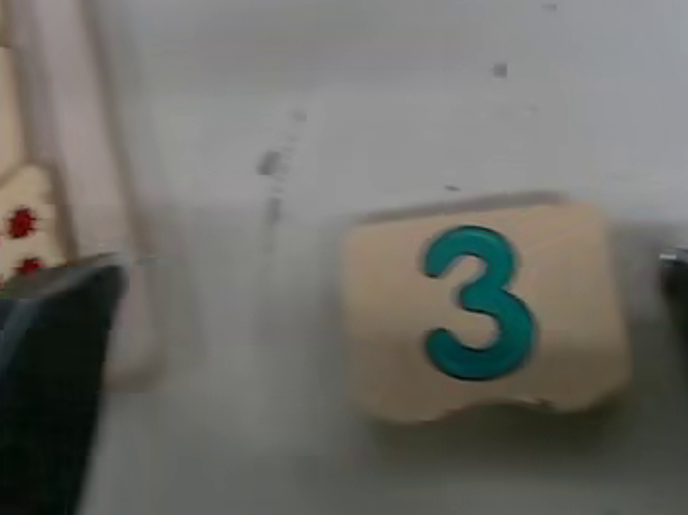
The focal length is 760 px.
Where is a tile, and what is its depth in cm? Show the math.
Position in the image: (490, 305)
Edge pixels: (345, 325), (617, 304)
Size in pixels = sqrt((617 - 345)**2 + (325 - 304)**2) = 273 px
True size ~ 3.6 cm
Distance = focal length * true size / size in pixels = 760 * 3.6 / 273 = 10.0 cm
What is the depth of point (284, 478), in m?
0.10
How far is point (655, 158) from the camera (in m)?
0.11
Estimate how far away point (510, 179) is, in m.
0.11
